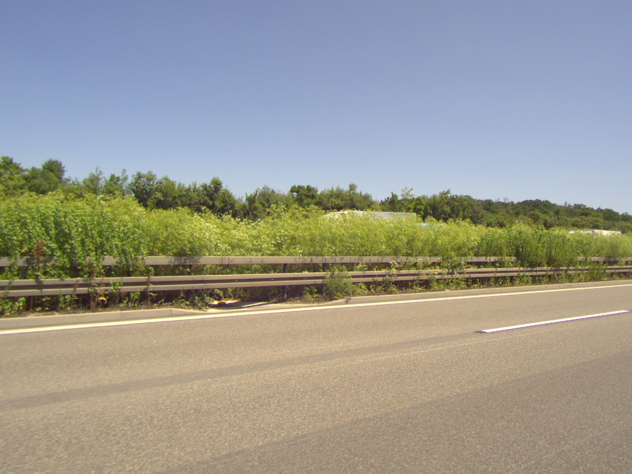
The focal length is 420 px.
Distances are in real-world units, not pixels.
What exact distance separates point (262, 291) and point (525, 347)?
22.5ft

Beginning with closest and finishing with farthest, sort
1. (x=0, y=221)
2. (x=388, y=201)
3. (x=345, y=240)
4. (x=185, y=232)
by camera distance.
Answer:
(x=0, y=221), (x=185, y=232), (x=345, y=240), (x=388, y=201)

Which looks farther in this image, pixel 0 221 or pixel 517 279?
pixel 517 279

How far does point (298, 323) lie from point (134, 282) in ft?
12.4

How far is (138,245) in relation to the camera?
8.88 metres

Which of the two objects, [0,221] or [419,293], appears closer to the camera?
[0,221]

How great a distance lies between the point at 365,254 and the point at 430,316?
3865 mm

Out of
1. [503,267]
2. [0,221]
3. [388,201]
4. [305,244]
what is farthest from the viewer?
[388,201]

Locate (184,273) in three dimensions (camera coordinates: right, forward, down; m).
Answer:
(-3.01, 9.39, 0.80)

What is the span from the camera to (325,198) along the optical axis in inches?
1709

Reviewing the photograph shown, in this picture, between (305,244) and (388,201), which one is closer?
(305,244)

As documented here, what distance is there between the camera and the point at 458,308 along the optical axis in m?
10.4

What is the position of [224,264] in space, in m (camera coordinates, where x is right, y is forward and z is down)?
(-2.60, 11.79, 0.76)

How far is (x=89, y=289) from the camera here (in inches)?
328

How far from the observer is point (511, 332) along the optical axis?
7.57 metres

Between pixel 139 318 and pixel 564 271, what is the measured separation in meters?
17.6

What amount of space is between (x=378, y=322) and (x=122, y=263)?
549 centimetres

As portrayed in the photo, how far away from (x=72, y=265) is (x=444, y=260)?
1127 centimetres

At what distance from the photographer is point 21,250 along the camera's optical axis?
26.8 feet

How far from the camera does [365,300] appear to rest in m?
11.3

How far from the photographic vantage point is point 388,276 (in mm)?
12790

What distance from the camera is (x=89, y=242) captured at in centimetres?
849

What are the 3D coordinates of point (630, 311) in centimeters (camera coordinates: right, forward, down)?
(762, 1050, 173)
